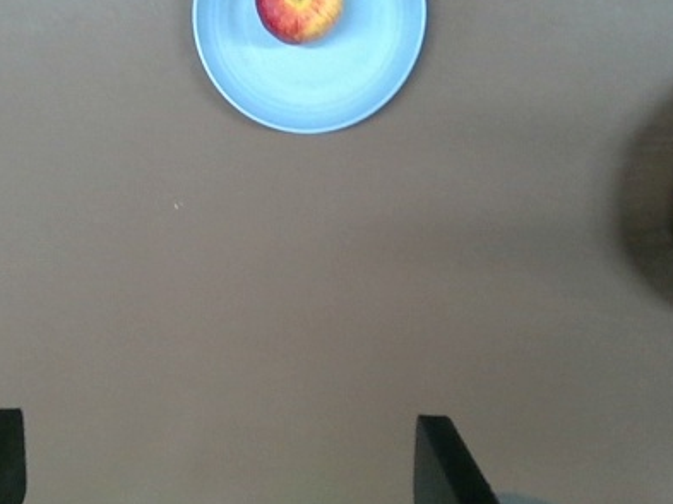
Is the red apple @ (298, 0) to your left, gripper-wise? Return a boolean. false
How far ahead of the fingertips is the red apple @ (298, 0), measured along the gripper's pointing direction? 0.380 meters more.
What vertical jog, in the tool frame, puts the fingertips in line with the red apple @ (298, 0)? The gripper should go 0.190 meters up.
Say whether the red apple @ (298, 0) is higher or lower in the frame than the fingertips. The red apple @ (298, 0) is higher in the frame.
